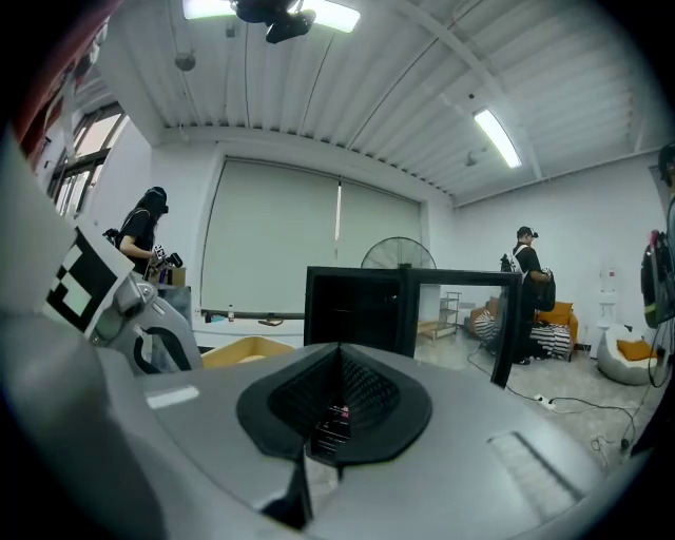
[request] Looking at this photo, what's the depth of the fridge located at (359, 305) in meters? Round it. Tell me briefly.
[reply] It's about 0.6 m away.
[request] Where along the depth axis is point (259, 154), counting from the camera in meters? Round it. Tell me briefly.
[reply] 1.8 m, roughly.
[request] Please identify which of point (301, 308) and point (357, 220) is nearest the camera. Tell me briefly.
[reply] Closer: point (301, 308)
[request] Looking at this photo, what's the depth of point (310, 203) in meters? Round it. Tell me briefly.
[reply] 2.1 m.
